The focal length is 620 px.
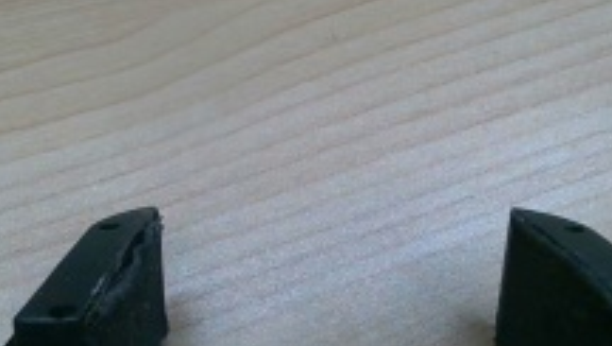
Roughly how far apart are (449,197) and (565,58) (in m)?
0.050

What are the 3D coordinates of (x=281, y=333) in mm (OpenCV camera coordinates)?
(-4, 28, 106)

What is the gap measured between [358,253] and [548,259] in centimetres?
4.1

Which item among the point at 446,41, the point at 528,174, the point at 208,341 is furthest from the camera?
the point at 446,41

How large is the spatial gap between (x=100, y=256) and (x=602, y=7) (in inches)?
5.38

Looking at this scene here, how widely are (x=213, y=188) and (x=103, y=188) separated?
22 mm

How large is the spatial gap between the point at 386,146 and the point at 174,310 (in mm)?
55

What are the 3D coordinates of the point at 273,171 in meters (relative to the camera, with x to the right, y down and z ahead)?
(-0.007, 0.000, 0.125)

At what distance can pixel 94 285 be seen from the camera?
70 millimetres

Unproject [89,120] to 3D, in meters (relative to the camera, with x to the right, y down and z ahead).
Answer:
(-0.047, -0.011, 0.131)

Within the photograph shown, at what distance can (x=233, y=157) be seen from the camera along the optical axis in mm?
127

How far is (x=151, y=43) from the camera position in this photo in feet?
0.473

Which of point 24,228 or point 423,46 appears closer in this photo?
point 24,228

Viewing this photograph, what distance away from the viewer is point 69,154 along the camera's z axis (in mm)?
125

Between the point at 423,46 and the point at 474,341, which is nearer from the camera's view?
the point at 474,341

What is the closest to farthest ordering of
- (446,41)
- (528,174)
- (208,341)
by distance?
(208,341)
(528,174)
(446,41)

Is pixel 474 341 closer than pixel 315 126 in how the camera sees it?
Yes

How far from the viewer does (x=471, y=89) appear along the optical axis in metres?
0.140

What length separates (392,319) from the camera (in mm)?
109

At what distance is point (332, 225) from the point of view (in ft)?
0.391

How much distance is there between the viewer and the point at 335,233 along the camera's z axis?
118 millimetres

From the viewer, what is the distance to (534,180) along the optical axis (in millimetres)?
127
